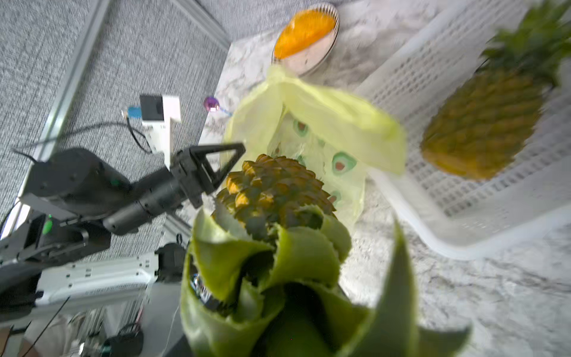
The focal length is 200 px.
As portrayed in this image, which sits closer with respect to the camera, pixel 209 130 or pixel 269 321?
pixel 269 321

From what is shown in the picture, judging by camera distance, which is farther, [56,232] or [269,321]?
[56,232]

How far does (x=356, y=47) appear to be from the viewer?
0.488 meters

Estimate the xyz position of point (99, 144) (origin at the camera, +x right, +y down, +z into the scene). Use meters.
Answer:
(-0.569, -0.086, 0.636)

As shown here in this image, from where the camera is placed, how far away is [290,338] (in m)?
0.060

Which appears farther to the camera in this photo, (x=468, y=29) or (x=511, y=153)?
(x=468, y=29)

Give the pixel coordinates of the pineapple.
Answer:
[271,182]

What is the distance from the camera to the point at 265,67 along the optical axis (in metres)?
0.685

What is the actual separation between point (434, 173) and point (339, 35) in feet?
1.324

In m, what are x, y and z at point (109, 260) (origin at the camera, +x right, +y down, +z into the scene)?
(-0.372, 0.180, 0.439)

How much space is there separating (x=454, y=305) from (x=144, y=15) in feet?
3.432

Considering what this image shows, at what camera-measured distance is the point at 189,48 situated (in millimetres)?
778

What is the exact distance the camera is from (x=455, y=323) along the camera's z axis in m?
0.284

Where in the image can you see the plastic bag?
(339, 117)

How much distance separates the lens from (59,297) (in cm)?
38.7

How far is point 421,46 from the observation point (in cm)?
30.8

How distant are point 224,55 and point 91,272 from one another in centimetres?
83.1

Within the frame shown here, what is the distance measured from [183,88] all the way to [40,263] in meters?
0.687

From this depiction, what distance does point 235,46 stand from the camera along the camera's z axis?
84.4 centimetres
